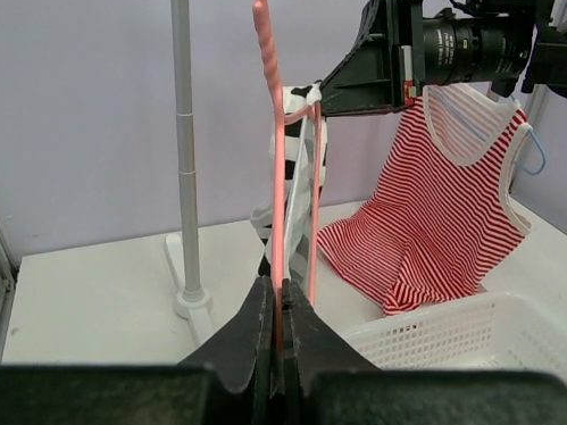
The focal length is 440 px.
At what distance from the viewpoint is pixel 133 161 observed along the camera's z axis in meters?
0.819

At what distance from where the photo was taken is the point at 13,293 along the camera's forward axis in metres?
0.796

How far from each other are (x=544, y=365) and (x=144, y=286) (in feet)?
2.108

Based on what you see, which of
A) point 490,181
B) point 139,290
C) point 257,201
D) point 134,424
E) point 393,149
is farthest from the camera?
point 257,201

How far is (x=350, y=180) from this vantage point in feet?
3.345

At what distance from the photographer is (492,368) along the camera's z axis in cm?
64.8

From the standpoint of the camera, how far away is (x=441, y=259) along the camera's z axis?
797mm

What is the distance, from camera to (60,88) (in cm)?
71.2

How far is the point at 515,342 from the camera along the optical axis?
0.646m

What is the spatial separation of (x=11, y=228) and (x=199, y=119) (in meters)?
0.399

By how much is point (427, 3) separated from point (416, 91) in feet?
1.915

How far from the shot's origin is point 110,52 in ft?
2.324

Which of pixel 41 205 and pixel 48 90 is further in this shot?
pixel 41 205

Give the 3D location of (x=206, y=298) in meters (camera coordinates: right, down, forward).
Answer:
(-0.127, 0.142, 0.727)

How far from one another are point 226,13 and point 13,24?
1.035 ft

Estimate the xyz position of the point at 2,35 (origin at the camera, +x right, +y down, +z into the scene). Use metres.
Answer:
(-0.408, -0.256, 0.650)

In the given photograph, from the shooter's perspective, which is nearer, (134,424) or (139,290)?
(134,424)

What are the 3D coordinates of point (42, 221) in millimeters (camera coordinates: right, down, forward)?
(-448, 16, 823)

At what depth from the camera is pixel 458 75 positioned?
1.270 ft

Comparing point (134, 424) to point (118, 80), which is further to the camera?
point (118, 80)

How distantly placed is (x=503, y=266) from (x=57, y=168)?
85.2 cm

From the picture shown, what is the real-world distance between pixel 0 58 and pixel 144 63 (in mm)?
206

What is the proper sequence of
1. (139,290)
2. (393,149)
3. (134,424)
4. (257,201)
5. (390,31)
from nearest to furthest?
(134,424) < (390,31) < (139,290) < (393,149) < (257,201)
